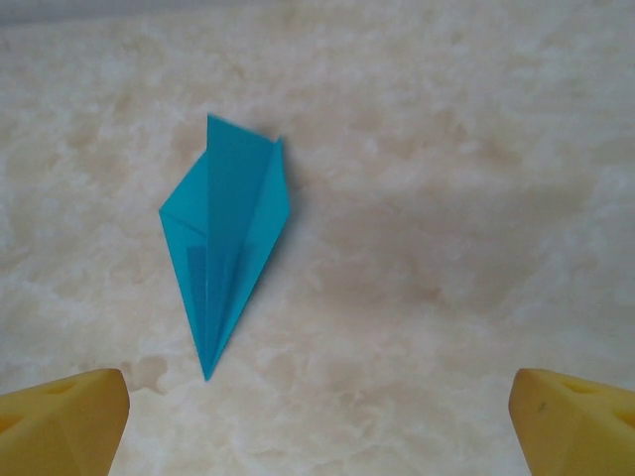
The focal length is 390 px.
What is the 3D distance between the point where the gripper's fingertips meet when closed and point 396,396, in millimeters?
177

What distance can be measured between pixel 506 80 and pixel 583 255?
0.558 feet

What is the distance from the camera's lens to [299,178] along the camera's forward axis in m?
0.338

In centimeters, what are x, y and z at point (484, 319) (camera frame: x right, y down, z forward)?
(11.2, 5.2, 26.0)

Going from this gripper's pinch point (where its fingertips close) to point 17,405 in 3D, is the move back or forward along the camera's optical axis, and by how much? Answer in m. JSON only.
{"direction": "back", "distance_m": 0.021}

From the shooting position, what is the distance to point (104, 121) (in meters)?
0.423

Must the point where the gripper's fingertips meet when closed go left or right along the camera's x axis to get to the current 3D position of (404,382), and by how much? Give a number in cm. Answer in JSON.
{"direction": "right", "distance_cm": 5.6}

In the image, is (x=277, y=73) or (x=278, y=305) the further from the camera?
(x=277, y=73)

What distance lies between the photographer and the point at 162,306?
311 mm

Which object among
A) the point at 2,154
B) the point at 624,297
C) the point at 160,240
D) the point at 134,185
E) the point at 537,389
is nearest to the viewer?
the point at 537,389

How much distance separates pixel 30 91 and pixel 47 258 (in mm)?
256

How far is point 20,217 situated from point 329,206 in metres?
0.313

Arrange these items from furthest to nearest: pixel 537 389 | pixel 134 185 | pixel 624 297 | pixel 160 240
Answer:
pixel 134 185, pixel 160 240, pixel 624 297, pixel 537 389

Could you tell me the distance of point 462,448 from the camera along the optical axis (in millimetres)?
231

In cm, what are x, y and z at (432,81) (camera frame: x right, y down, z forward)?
(10.5, -14.7, 35.6)

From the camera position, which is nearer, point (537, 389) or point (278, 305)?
point (537, 389)

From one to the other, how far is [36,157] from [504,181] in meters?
0.468

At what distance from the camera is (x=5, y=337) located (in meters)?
0.327

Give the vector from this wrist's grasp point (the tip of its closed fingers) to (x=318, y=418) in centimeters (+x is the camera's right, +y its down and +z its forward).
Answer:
(0.0, 8.0, 16.0)

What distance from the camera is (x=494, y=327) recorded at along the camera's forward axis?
0.841 ft

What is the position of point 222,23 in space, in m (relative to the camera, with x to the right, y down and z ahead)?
(-0.112, -0.259, 0.457)

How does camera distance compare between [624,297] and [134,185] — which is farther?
[134,185]

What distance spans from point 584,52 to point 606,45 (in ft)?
0.060

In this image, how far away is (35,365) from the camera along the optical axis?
1.019ft

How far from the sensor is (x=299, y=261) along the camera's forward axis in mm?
305

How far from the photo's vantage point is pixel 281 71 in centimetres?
40.1

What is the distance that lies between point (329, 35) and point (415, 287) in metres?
0.290
